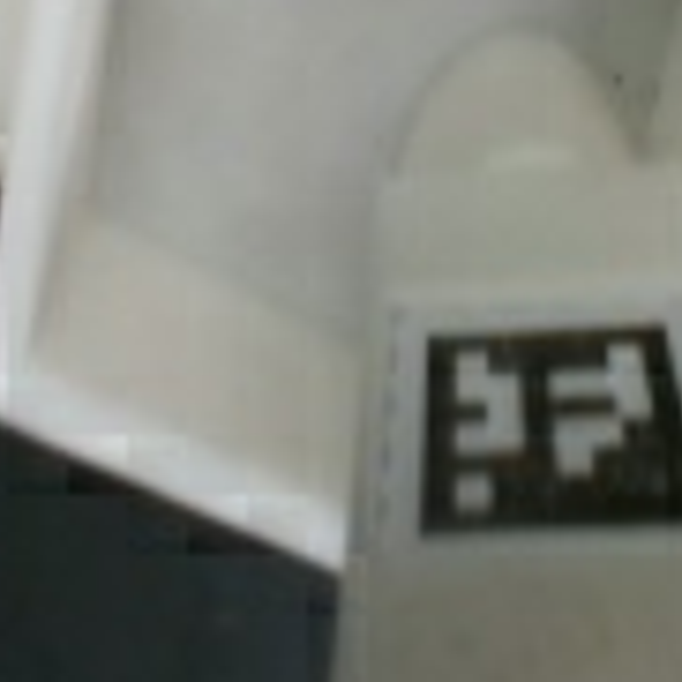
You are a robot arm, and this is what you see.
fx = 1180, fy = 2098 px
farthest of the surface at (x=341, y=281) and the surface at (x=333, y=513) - the surface at (x=341, y=281)
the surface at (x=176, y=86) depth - 14.5 cm
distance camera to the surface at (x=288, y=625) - 16.5 cm
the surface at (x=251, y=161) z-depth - 14.7 cm
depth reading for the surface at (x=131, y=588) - 16.4 cm
